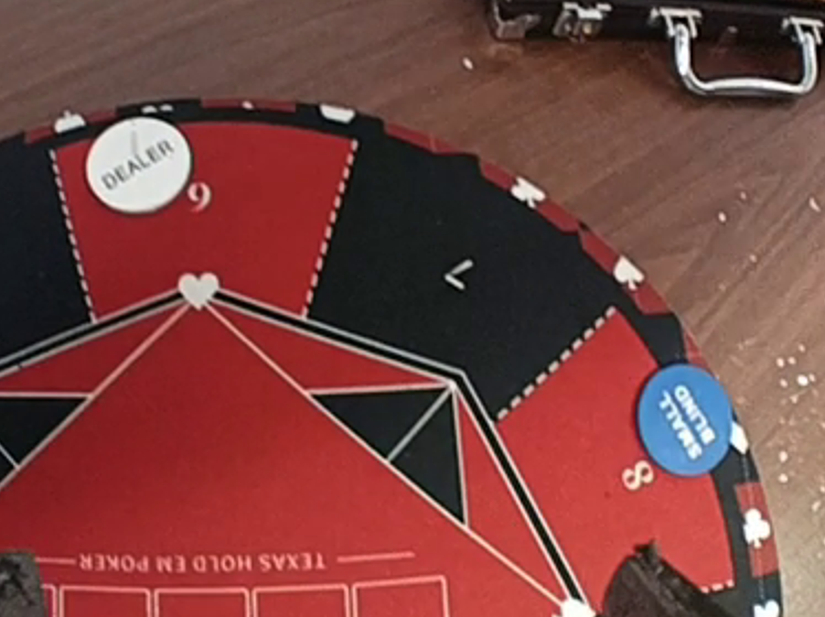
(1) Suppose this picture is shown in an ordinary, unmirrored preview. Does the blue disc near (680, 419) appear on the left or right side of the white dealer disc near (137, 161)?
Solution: right
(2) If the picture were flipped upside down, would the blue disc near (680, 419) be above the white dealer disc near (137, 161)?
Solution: yes
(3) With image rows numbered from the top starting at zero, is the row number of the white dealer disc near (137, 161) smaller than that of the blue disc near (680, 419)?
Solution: yes
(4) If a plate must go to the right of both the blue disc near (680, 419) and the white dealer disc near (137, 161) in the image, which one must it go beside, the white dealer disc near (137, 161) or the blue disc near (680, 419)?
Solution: the blue disc
